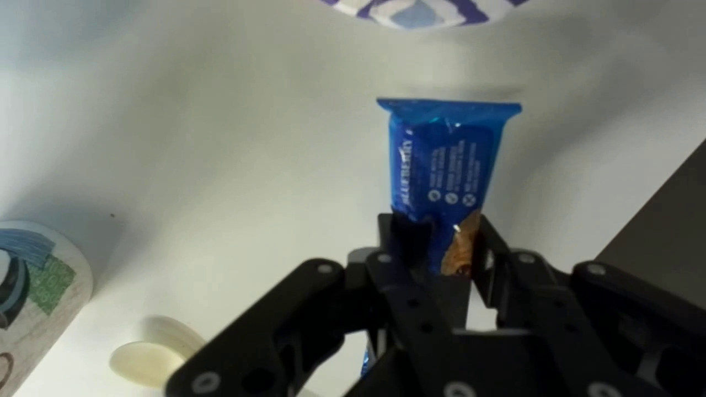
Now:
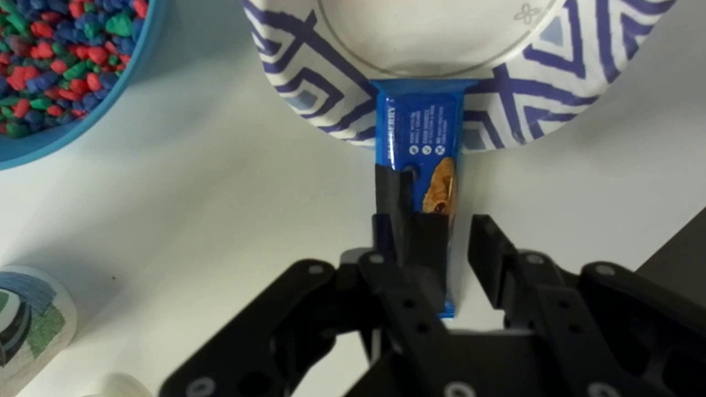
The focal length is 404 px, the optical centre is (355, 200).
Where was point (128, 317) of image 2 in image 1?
[143, 256]
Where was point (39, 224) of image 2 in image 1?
[10, 169]
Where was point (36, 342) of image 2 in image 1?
[43, 298]
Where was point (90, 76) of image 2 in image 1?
out of view
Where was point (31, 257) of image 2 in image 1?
[15, 208]
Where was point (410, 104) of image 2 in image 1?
moved
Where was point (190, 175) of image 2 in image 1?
[159, 69]
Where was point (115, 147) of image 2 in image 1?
[58, 51]
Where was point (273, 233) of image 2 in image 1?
[281, 125]
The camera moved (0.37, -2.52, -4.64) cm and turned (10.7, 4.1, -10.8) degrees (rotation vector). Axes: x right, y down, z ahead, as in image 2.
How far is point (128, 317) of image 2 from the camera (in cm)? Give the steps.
Same point in image 1: (143, 256)
Lens distortion: small
Without the rotation = (143, 256) rotated by (-10.7, -4.1, 10.8) degrees = (81, 292)
Parallax in x = 81 - 128 = -47 px
Pixels from centre = 81 - 355 = -274 px
Depth = (focal length * move right - pixels from centre * move ahead) / parallax = (404 * 0.37 - (-274) * (-4.64)) / (-47) = (149.48 - 1271.36) / (-47) = -1121.88 / (-47) = 23.9 cm
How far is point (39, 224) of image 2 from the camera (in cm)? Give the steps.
Same point in image 1: (10, 169)
Lens distortion: small
Without the rotation = (10, 169) rotated by (-10.7, -4.1, 10.8) degrees = (-33, 174)
Parallax in x = -33 - 39 = -72 px
Pixels from centre = -33 - 355 = -388 px
Depth = (focal length * move right - pixels from centre * move ahead) / parallax = (404 * 0.37 - (-388) * (-4.64)) / (-72) = (149.48 - 1800.32) / (-72) = -1650.84 / (-72) = 22.9 cm
